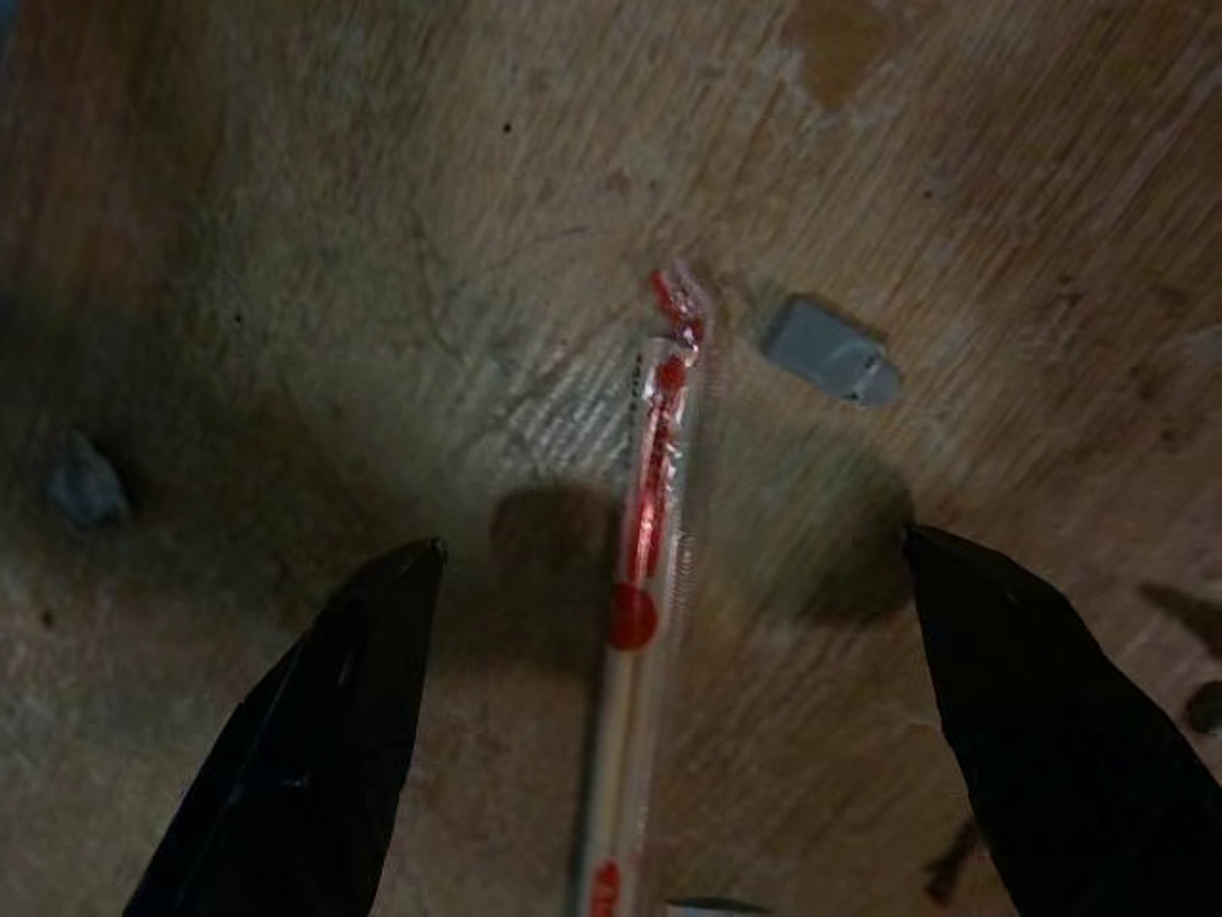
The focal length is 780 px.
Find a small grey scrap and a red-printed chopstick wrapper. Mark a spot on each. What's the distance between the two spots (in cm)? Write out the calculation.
Small grey scrap: pixel (812, 342), depth ≈ 10.5 cm
Red-printed chopstick wrapper: pixel (673, 381), depth ≈ 10.7 cm
Gap across the image ≈ 1.9 cm
Depth gap = 10.7 - 10.5 = 0.2 cm
Distance = √(gap across the image² + depth gap²) = √(1.9² + 0.2²) = 1.9 cm
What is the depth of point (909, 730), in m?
0.115
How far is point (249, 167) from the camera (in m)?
0.107
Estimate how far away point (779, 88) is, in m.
0.099
